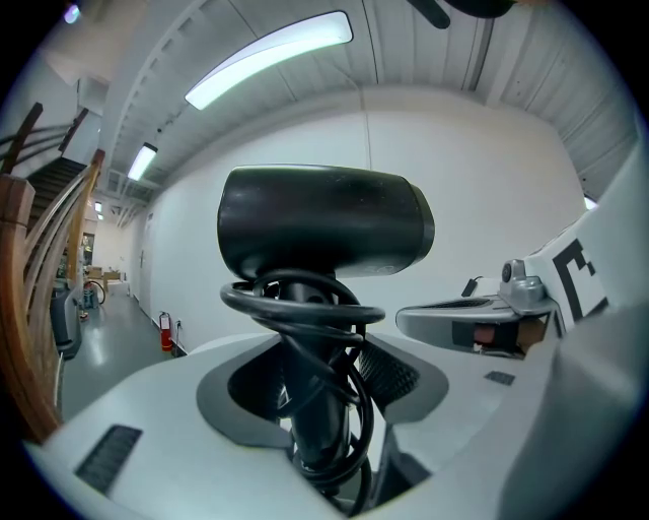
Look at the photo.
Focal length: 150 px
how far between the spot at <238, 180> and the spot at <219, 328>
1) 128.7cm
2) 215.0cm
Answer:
1
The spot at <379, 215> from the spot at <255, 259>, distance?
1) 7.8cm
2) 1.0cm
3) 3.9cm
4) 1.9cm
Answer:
1
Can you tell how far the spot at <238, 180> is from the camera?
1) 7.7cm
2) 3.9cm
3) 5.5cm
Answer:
1
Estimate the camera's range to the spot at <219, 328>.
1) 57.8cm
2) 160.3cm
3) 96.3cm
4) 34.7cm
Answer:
3
